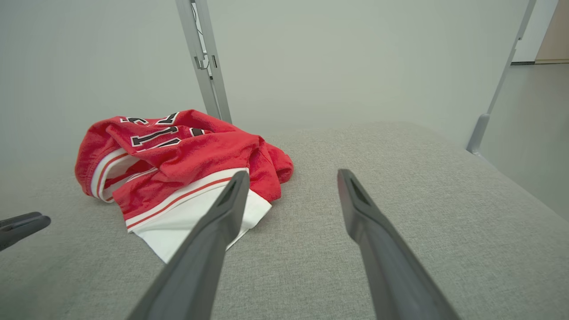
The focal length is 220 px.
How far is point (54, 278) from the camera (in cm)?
21.7
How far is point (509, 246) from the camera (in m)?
0.223
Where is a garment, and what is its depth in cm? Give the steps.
Pixel: (187, 150)
Edge pixels: (127, 231), (220, 120)
Apparent span = sqrt((220 - 127)^2 + (231 - 120)^2) = 145 px
Real span ≈ 18.1 cm
Distance from the camera = focal length * real span / apparent span = 220 * 18.1 / 145 = 27.5 cm
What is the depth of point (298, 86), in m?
0.719
